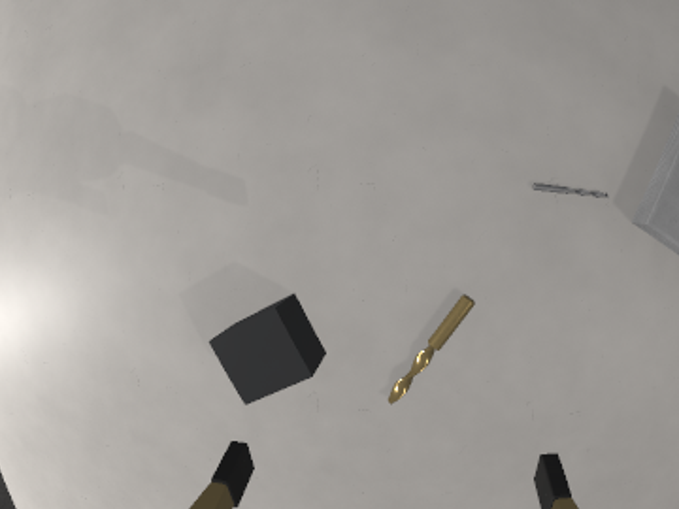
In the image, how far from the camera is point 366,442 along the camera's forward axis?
0.310 m

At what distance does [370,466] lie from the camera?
312 millimetres

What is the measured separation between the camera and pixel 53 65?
12.86 inches

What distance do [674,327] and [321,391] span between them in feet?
0.922

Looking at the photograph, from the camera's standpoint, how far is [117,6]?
309 mm

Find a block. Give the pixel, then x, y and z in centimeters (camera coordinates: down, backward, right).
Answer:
[268, 349], at (5.9, -26.6, -4.6)

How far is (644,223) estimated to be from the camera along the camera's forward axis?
9.31 inches

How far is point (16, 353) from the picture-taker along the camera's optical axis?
0.374 m

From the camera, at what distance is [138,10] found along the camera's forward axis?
30.5cm

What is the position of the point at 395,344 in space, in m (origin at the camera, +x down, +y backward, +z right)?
(0.063, -0.297, 0.039)

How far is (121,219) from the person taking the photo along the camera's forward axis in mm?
326

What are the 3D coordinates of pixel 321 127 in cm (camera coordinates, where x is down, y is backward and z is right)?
(-8.7, -28.9, -1.4)
